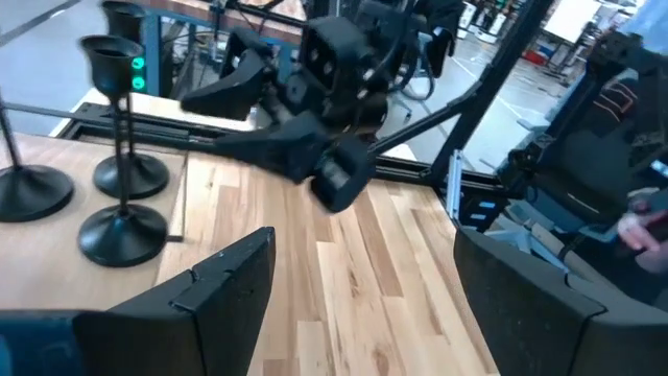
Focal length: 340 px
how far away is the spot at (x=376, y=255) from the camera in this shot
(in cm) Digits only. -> 59.8
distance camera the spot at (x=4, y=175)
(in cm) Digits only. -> 28.6
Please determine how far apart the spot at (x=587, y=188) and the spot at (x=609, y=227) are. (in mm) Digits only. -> 286
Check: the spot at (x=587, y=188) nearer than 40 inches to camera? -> no
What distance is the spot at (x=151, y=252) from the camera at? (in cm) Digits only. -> 29.2
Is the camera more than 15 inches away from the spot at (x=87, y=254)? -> no
